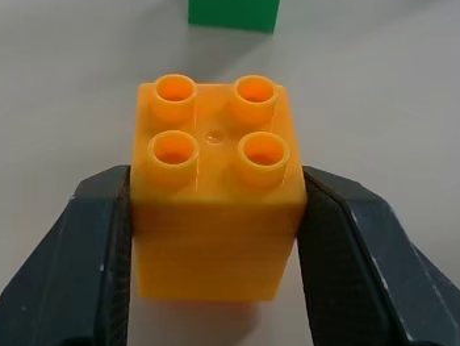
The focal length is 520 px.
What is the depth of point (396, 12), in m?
0.197
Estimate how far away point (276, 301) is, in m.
0.114
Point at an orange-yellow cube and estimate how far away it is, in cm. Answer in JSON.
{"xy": [218, 191], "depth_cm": 8.9}
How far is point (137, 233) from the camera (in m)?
0.096
